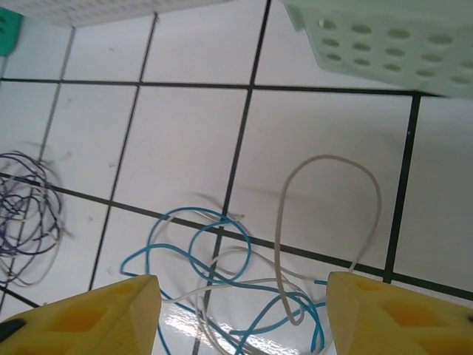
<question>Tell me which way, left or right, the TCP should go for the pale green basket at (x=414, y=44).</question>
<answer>right</answer>
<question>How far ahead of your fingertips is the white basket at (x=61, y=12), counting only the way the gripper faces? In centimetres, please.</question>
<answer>21.0 centimetres</answer>
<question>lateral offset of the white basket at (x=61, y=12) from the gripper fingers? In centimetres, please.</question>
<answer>left by 14.9 centimetres</answer>
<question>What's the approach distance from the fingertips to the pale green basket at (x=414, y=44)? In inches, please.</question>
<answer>2.4 inches</answer>
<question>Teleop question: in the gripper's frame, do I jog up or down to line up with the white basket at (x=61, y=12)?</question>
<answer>up</answer>
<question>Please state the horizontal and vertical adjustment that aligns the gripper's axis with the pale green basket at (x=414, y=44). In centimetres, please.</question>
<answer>right by 7.0 centimetres, then up by 7.0 centimetres</answer>
